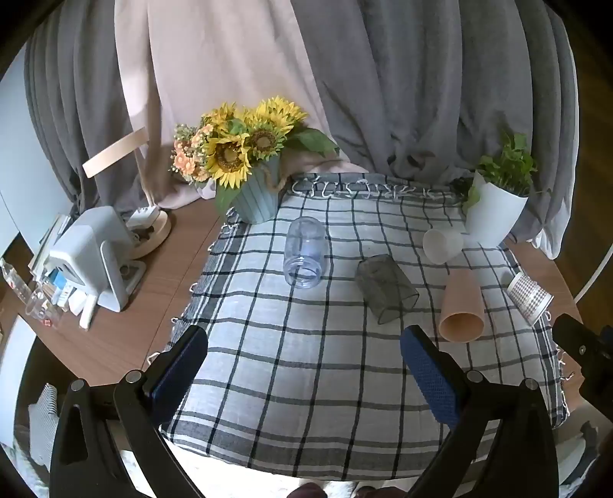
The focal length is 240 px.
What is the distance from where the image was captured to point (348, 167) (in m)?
0.595

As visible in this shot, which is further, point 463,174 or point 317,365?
point 463,174

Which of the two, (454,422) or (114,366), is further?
(114,366)

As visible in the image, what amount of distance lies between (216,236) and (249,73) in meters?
0.402

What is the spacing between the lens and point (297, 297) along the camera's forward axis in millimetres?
385

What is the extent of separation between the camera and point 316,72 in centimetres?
43.5

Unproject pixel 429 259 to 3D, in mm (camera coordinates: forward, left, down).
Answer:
(417, -249, -1)

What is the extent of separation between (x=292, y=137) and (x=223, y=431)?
54.2cm

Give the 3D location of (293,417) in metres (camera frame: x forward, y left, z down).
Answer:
(0.251, 0.013, 0.200)

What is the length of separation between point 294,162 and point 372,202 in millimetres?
221

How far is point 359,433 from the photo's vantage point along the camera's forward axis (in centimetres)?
22.7

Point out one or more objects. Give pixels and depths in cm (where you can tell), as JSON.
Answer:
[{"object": "smoky grey cup", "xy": [385, 288], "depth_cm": 31.6}, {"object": "dotted white cup", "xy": [529, 297]}, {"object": "tan cup", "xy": [461, 308], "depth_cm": 26.2}, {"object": "clear bluish cup", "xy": [304, 251]}, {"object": "checked cloth", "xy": [307, 364], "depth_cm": 30.4}, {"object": "white plant pot", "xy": [494, 215], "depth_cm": 37.0}]

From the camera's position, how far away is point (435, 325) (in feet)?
1.054

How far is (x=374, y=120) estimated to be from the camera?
0.440 meters

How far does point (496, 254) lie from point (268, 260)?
1.679 feet

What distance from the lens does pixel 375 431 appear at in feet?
0.742

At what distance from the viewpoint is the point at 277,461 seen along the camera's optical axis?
20.8 centimetres
